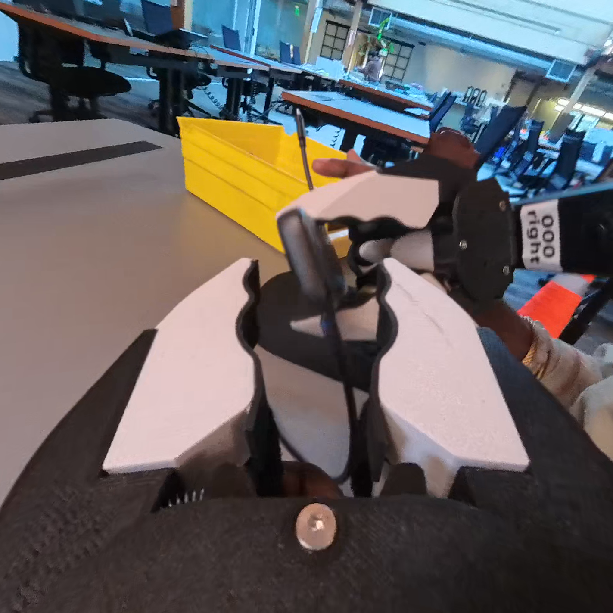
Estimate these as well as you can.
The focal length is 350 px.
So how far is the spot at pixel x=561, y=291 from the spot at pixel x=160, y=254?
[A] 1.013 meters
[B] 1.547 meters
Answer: B
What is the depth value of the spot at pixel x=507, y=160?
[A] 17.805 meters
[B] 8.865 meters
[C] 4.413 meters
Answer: C
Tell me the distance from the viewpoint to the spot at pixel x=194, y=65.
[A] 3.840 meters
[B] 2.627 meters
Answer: B
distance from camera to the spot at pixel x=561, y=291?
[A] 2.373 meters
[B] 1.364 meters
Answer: B
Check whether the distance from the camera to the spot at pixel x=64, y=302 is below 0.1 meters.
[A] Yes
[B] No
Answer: B
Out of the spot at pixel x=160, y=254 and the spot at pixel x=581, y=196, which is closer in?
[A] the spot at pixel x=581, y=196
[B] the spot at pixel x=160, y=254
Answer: A
